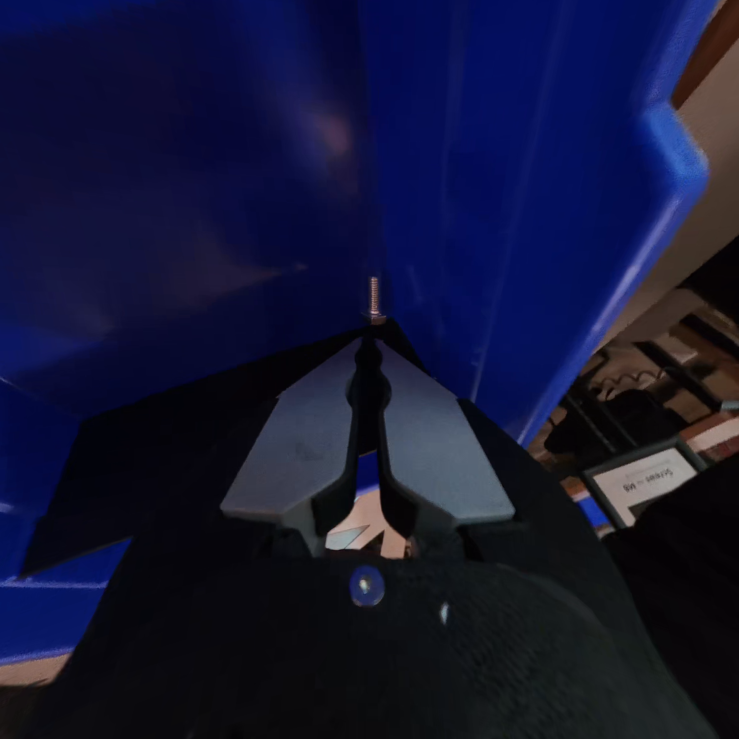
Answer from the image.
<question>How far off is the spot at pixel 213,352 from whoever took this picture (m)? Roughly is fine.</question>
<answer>About 0.17 m from the camera.</answer>
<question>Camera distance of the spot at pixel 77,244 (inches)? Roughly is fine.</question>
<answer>About 4 in.</answer>
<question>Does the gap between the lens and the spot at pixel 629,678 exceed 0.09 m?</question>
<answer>no</answer>
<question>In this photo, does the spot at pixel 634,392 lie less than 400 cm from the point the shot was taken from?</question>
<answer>yes</answer>
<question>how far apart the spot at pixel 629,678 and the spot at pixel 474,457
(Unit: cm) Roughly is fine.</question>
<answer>4 cm or so.</answer>
